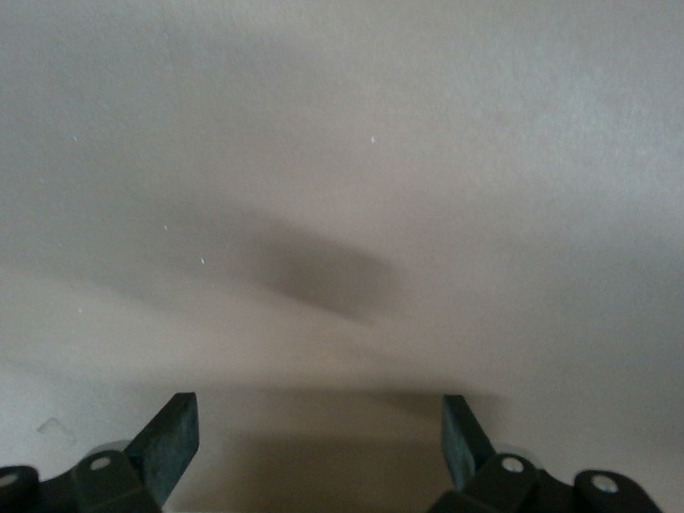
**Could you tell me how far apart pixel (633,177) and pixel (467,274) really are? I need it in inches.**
3.4 in

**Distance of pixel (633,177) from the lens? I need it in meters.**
0.190 m

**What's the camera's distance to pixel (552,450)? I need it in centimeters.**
25.3 cm

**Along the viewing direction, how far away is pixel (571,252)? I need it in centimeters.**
20.6 cm

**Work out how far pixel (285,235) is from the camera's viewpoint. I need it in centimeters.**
21.3 cm

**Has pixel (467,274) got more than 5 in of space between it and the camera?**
yes

